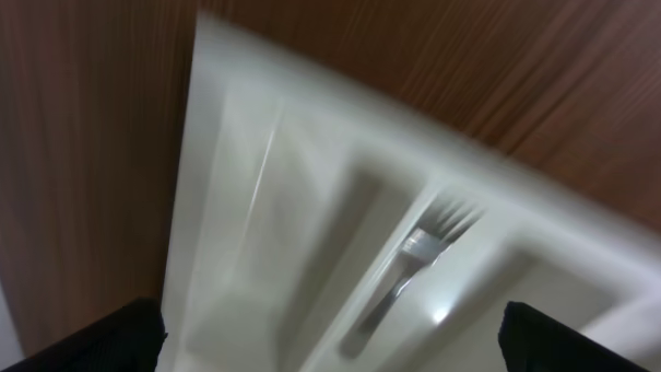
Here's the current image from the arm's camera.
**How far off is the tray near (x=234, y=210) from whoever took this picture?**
10 in

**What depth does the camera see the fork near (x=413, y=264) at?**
9 in

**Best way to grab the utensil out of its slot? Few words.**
Pinch across the narrow handle, lift straight up

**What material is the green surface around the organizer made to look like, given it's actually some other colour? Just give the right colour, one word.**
Brown

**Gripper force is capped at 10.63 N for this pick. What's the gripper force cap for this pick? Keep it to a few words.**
10.63 N

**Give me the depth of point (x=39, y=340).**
21 in

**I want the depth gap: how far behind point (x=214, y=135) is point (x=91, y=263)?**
8 in

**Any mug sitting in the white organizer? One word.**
No

